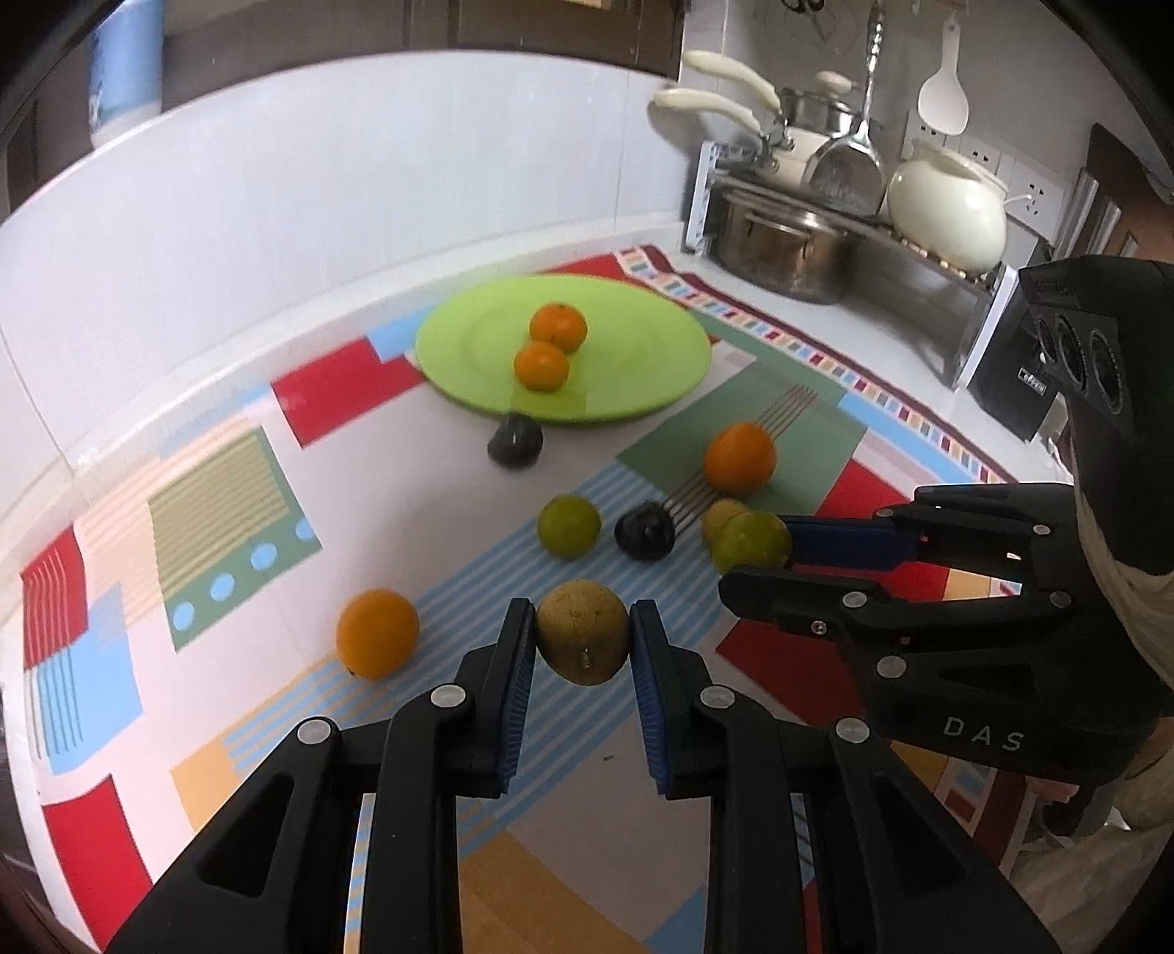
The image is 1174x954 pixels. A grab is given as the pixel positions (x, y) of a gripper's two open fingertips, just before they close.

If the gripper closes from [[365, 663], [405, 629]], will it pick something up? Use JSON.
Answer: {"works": false, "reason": "too_narrow"}

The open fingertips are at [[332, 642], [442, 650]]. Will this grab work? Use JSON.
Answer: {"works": true}

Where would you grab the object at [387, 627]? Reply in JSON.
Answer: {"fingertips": [[331, 688], [440, 602]]}

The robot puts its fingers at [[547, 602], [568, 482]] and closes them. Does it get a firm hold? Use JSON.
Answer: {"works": true}

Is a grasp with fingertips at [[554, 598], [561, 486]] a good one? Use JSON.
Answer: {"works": true}

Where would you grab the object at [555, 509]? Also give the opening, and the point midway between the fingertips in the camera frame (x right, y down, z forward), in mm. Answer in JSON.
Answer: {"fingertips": [[551, 603], [583, 484]], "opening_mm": 70, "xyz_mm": [-6, 19, 208]}

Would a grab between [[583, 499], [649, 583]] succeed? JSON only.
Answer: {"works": false, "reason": "blocked"}

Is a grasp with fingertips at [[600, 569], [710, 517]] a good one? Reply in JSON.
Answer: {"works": false, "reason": "blocked"}

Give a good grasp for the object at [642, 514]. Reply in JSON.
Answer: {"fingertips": [[607, 597], [677, 498]]}

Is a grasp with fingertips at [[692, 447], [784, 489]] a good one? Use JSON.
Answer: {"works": true}

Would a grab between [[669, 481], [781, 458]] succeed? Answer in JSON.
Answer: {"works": true}

